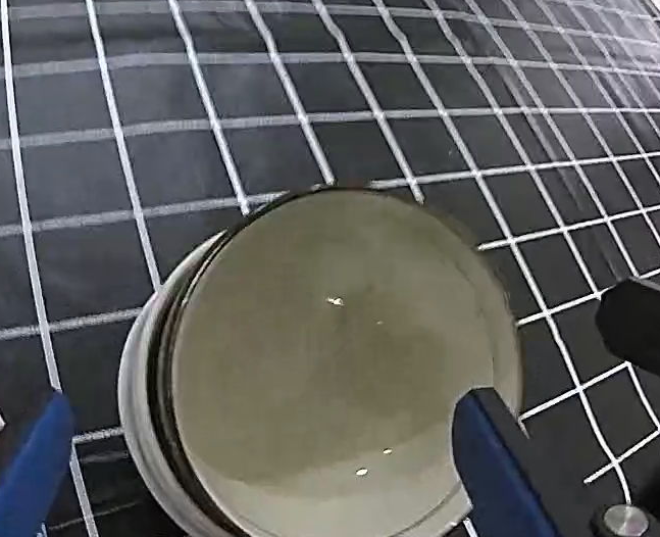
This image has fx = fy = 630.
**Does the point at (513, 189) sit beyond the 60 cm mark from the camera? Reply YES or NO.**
NO.

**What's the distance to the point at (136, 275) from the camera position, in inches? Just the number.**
9.7

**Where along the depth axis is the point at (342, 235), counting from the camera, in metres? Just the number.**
0.170

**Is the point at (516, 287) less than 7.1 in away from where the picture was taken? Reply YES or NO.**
NO.

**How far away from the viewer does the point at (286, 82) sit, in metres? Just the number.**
0.332

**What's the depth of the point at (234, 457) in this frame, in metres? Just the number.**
0.164

